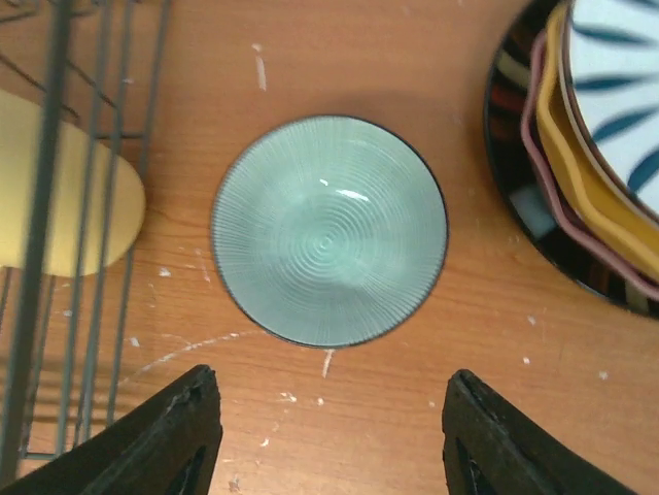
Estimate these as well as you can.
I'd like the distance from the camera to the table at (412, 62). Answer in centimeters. About 26.1 centimeters.
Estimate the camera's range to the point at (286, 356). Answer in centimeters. Somewhere near 24.0 centimeters.
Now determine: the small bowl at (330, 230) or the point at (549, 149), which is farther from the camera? I'd go with the small bowl at (330, 230).
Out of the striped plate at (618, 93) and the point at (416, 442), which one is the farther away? The point at (416, 442) is more distant.
